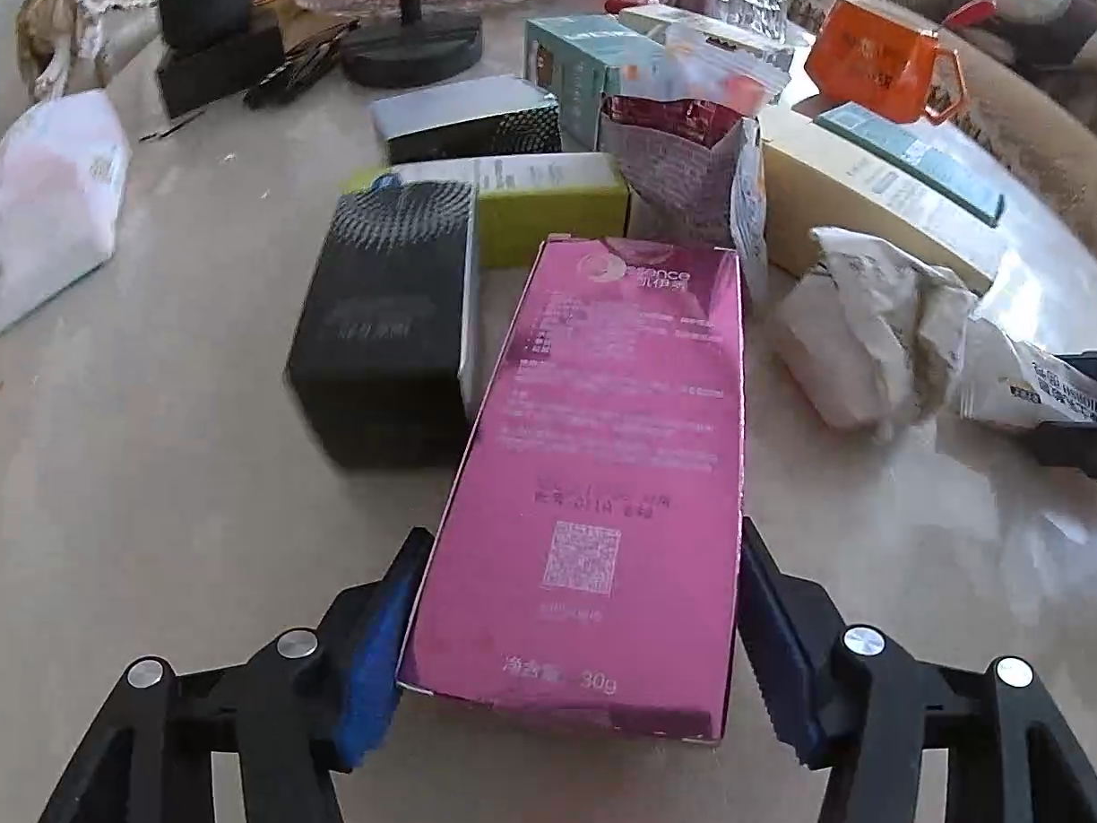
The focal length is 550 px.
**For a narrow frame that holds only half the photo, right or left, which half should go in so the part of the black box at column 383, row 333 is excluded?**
right

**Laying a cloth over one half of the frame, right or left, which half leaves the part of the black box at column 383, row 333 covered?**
left

